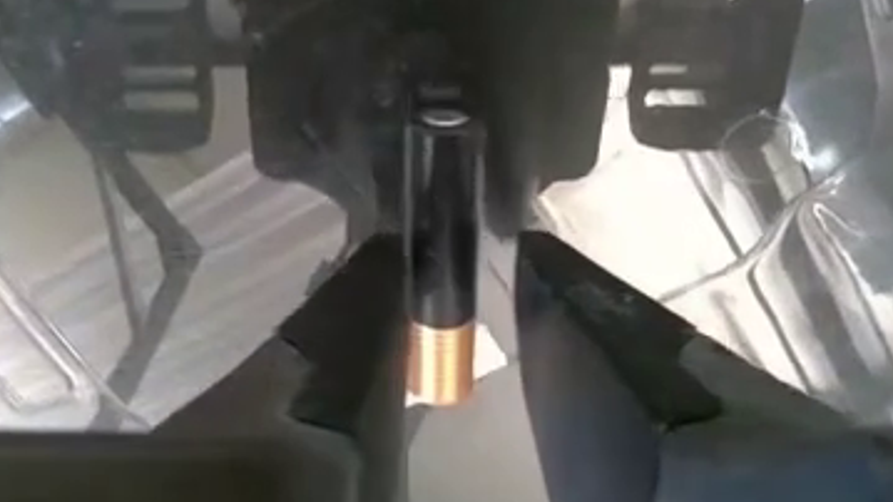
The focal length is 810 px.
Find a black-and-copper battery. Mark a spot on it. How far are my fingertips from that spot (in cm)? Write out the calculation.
Where the fingertips would meet: at (452, 274), depth ≈ 10.9 cm
Black-and-copper battery: at (444, 130), depth ≈ 9.8 cm
Ahead = object depth − fingertip depth = 9.8 − 10.9 = -1.1 cm
Right of the fingertips ≈ -0.2 cm
Down from the fingertips ≈ -1.9 cm
Straight-line distance = √(ahead² + right² + down²) = √((-1.1)² + (-0.2)² + (-1.9)²) = 2.2 cm
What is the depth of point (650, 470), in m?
0.065
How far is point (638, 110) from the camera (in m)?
0.110
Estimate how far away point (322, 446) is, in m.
0.055
